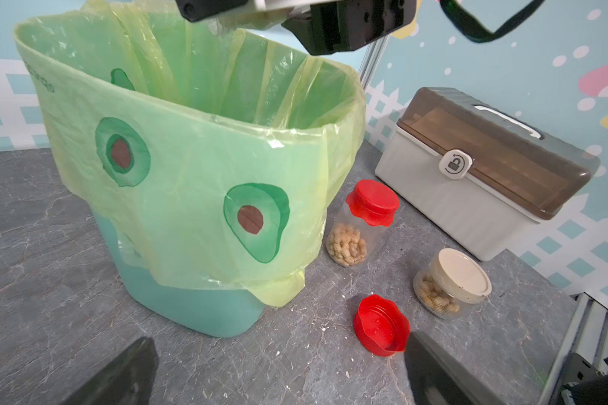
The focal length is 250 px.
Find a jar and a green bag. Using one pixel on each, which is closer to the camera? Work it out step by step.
Jar: at (364, 217), depth ≈ 35.0 cm
Green bag: at (206, 131), depth ≈ 11.4 cm
Depths: 11.4 < 35.0
Answer: green bag
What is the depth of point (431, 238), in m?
0.535
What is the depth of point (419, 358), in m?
0.087
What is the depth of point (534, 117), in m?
0.539
